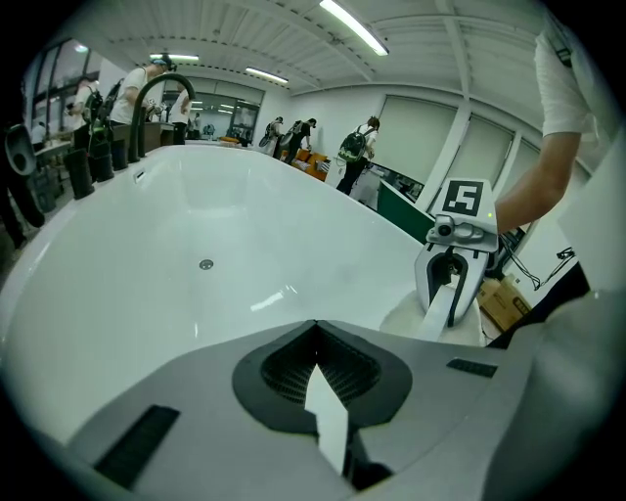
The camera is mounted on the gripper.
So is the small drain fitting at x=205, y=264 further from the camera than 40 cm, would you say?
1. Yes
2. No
1.
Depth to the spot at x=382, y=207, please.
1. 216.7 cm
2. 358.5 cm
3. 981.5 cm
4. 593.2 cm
1.
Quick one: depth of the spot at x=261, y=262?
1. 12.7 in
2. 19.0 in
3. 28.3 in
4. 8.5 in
3.
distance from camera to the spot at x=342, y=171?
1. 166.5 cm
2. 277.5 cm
2.
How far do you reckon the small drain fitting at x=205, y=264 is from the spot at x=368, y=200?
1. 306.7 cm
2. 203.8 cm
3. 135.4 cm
1.
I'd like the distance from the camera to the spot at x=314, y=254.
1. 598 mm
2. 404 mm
1.
